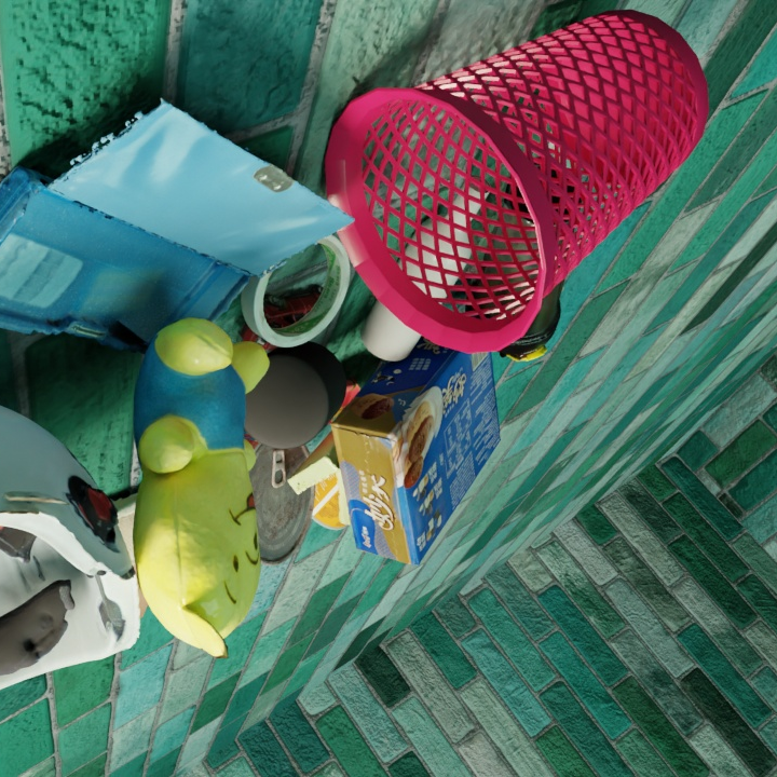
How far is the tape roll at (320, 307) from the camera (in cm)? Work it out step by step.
Opposite edges: (246, 325), (351, 267)
Physical size ~ 9.0 cm
Size in pixels = sqrt((351 - 246)**2 + (325 - 267)**2) = 120 px
Focal length ~ 990 px
Distance = focal length * physical size / size in pixels = 990 * 9.0 / 120 = 74.2 cm
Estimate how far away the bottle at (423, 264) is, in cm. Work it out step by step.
Opposite edges: (460, 194), (389, 361)
Physical size ~ 15.7 cm
Size in pixels = sqrt((460 - 389)**2 + (361 - 194)**2) = 181 px
Distance = focal length * physical size / size in pixels = 990 * 15.7 / 181 = 85.9 cm
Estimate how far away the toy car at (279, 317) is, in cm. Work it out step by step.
Opposite edges: (312, 284), (259, 344)
Physical size ~ 6.5 cm
Size in pixels = sqrt((312 - 259)**2 + (344 - 284)**2) = 80 px
Distance = focal length * physical size / size in pixels = 990 * 6.5 / 80 = 80.4 cm
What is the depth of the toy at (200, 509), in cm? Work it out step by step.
Opposite edges: (204, 319), (189, 645)
Physical size ~ 21.5 cm
Size in pixels = sqrt((204 - 189)**2 + (645 - 319)**2) = 326 px
Distance = focal length * physical size / size in pixels = 990 * 21.5 / 326 = 65.3 cm
